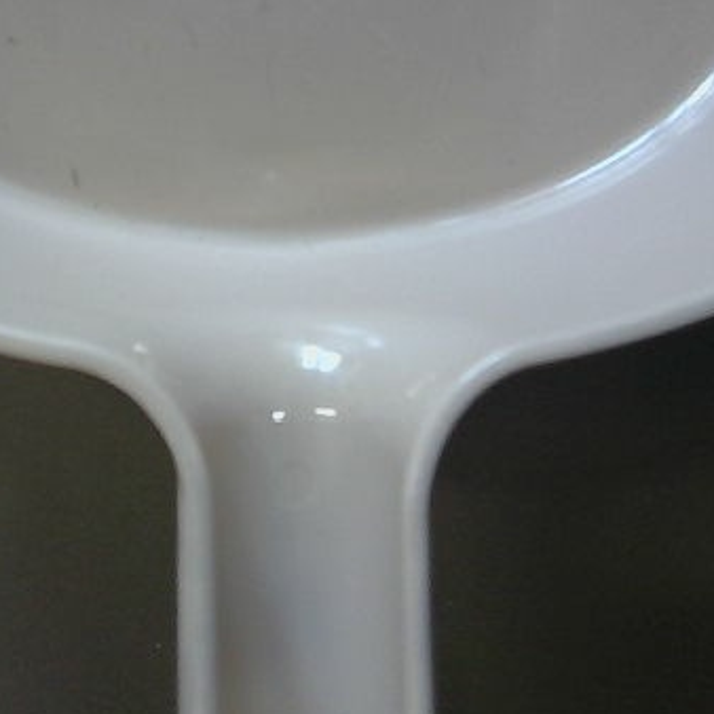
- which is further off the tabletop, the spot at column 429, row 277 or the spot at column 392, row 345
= spot at column 392, row 345
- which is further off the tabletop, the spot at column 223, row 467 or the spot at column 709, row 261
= spot at column 223, row 467
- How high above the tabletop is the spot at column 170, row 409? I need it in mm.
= 67
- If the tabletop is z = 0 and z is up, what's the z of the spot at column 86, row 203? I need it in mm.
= 16
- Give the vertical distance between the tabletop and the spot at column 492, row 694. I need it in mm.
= 0
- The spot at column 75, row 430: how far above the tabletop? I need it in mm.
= 0
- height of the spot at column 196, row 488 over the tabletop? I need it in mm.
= 73
